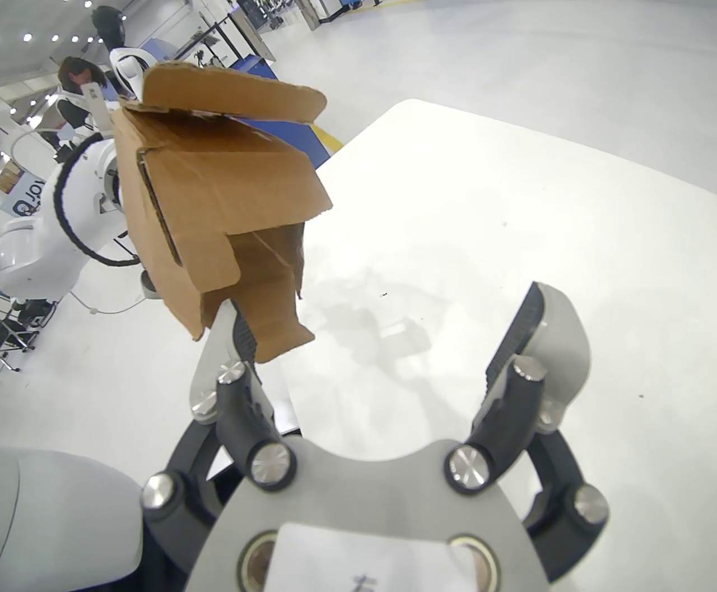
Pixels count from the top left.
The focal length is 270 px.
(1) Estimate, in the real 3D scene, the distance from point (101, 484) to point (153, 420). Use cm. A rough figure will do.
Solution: Around 175 centimetres, point to point.
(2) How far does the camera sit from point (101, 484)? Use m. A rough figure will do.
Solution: Depth: 0.34 metres.
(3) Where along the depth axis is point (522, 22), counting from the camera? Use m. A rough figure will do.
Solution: I'd say 2.03 metres.
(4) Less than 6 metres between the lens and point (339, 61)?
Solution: yes
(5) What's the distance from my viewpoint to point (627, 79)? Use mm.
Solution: 1303 millimetres, roughly.
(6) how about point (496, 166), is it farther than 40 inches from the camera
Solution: no
